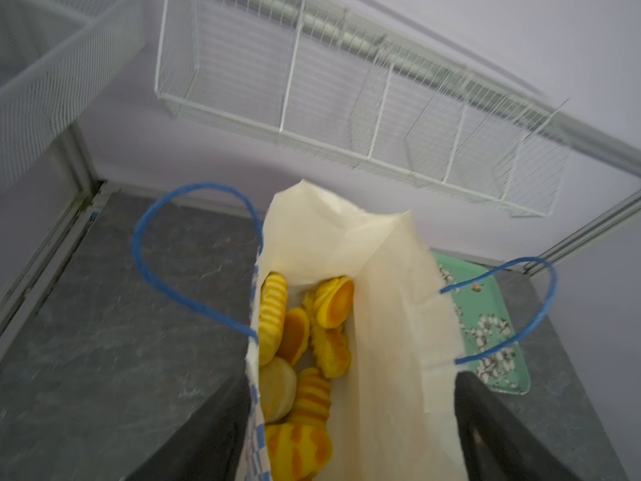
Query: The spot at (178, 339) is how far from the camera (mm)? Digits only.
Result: 445
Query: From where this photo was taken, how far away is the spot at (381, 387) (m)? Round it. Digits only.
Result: 0.35
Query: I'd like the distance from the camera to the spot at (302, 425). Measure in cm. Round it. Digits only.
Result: 36
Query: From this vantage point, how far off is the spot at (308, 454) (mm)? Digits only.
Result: 332
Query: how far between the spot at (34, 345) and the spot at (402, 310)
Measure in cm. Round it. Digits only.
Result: 49
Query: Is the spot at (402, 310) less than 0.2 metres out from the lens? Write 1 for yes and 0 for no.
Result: 0
